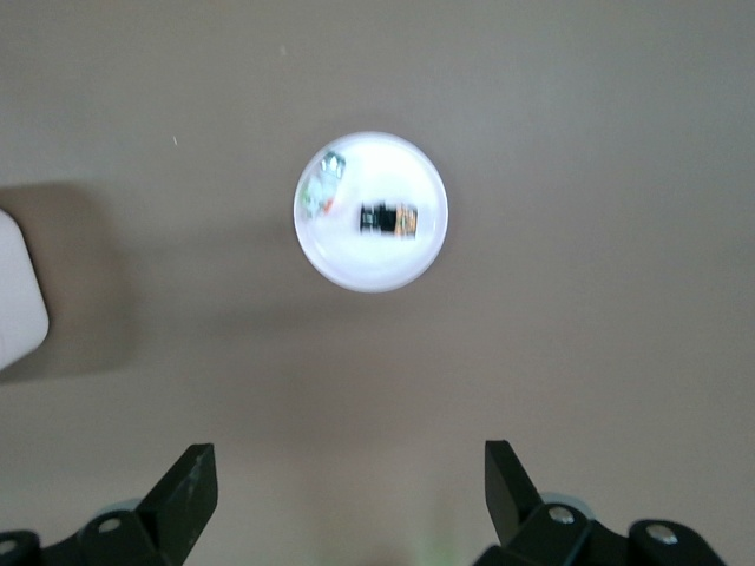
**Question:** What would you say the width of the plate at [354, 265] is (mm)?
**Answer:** 184

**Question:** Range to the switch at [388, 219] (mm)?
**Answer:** 549

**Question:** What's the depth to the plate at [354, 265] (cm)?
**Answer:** 57.4

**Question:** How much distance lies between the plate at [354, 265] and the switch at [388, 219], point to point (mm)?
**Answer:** 73

